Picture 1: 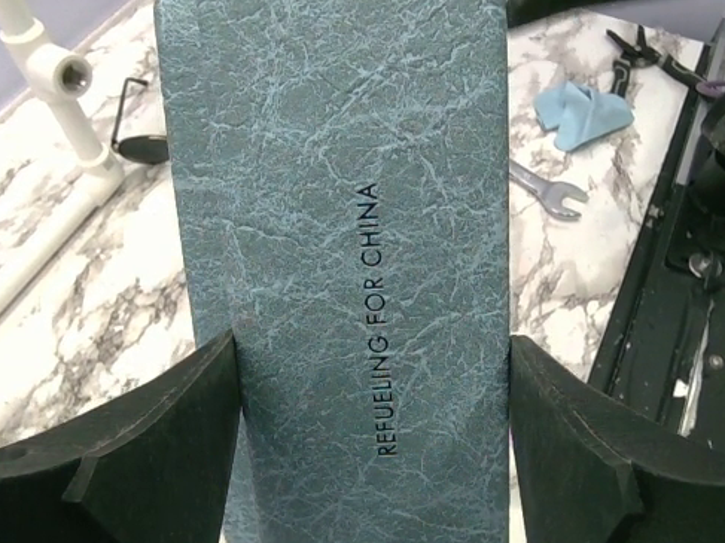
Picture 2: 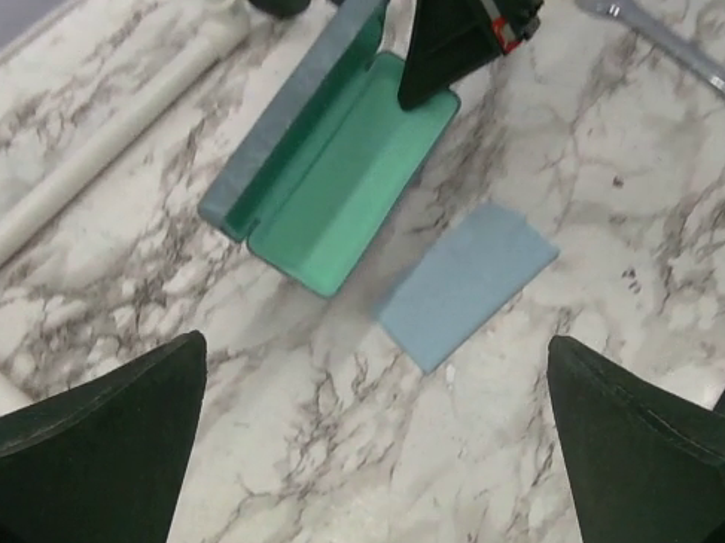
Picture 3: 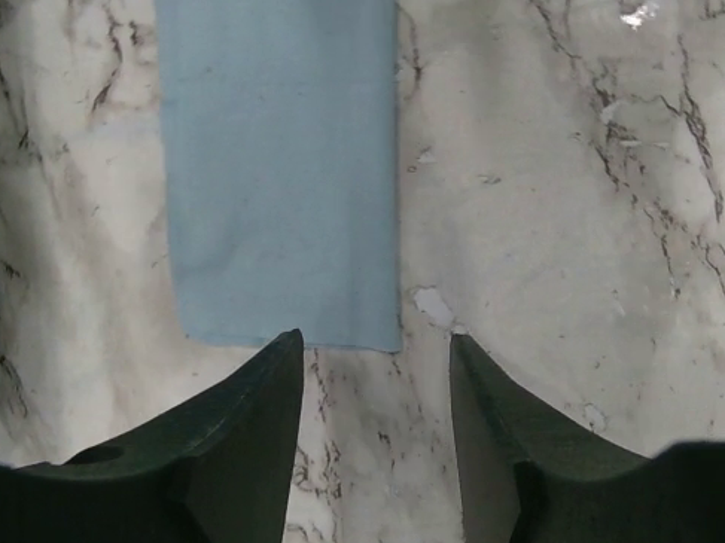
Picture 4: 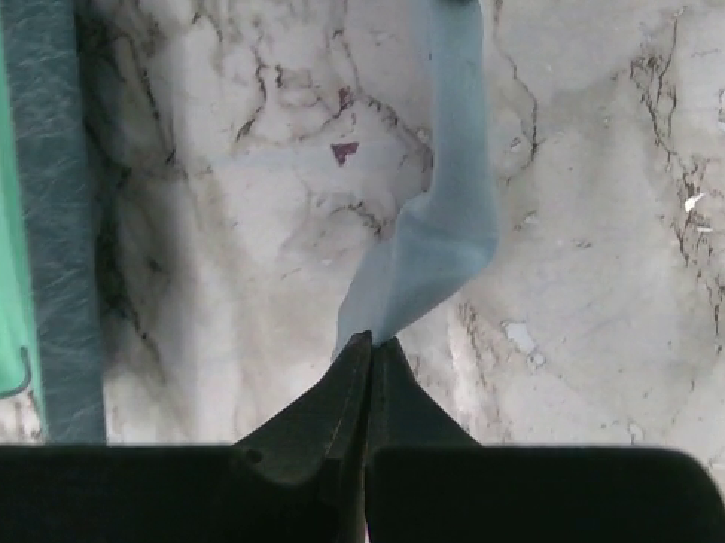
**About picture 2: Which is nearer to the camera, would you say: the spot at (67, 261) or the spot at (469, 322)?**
spot at (469, 322)

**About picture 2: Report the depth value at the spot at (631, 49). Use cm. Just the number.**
50.1

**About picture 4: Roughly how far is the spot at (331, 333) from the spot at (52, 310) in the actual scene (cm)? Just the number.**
8.9

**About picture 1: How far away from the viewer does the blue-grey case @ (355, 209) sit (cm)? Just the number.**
13.0

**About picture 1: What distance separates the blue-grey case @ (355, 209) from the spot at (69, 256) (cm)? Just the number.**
54.5

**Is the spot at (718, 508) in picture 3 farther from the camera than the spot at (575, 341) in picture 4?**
nope

